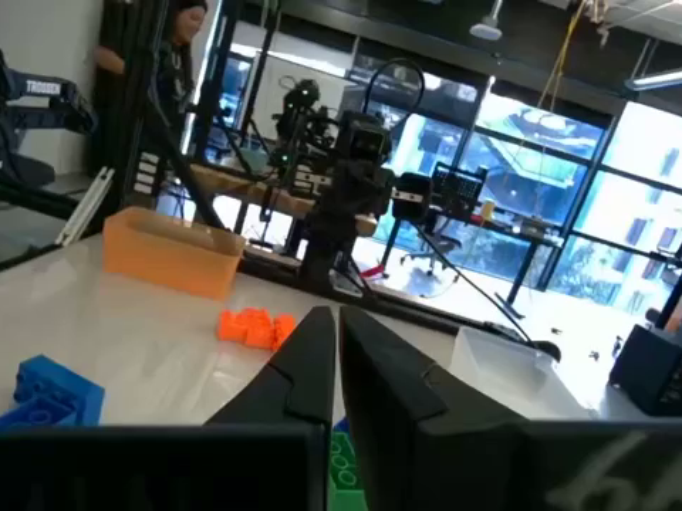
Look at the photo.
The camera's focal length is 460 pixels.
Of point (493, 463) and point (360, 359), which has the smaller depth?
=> point (493, 463)
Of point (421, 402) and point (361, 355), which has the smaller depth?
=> point (421, 402)
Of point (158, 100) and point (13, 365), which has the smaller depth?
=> point (13, 365)
